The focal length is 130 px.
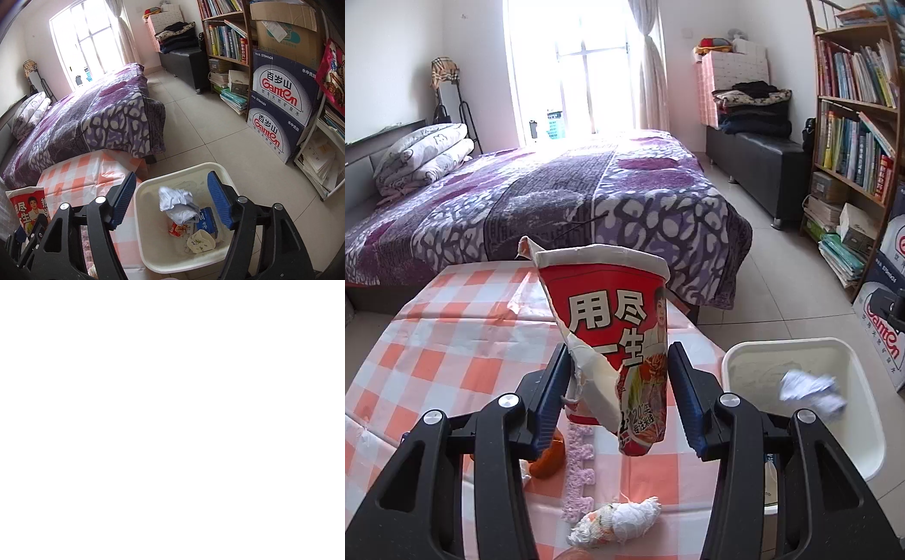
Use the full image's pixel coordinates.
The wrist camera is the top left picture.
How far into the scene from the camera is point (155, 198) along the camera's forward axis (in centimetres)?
34.4

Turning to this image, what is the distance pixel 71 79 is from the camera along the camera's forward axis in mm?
1813

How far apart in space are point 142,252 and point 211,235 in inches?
10.98

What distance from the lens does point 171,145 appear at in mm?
749

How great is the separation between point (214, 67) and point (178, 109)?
443mm

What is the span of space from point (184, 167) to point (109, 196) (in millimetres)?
561

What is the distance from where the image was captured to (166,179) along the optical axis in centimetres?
30.9

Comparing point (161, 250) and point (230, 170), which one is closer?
point (161, 250)

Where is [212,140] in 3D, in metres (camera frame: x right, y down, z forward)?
(0.223, -0.005, 0.715)

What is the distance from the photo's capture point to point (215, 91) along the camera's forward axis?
1.048m

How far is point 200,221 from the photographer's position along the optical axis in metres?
0.393

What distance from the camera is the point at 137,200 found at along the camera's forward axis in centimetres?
27.6

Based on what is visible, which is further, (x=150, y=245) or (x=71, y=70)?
(x=71, y=70)

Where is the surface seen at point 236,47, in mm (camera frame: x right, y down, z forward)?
(368, -538, 556)

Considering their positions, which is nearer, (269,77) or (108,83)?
(269,77)

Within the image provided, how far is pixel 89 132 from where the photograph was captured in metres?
0.453

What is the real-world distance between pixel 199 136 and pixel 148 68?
191.5 cm
